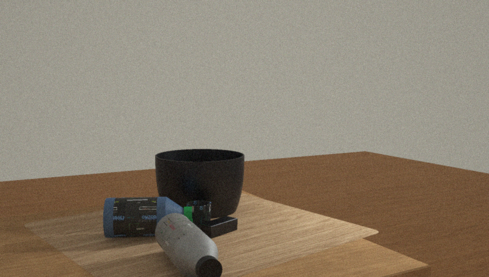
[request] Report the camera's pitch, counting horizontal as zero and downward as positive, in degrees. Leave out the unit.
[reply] 7
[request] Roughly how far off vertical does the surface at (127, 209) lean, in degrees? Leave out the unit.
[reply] 38
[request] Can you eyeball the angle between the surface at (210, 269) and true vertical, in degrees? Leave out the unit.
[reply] 0
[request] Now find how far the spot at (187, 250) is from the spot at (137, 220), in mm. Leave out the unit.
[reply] 190
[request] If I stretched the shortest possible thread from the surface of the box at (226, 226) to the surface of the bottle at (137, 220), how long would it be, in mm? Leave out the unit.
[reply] 12
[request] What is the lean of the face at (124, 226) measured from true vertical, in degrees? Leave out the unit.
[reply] 12
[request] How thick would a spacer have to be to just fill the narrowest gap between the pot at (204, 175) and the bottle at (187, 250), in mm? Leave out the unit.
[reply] 146
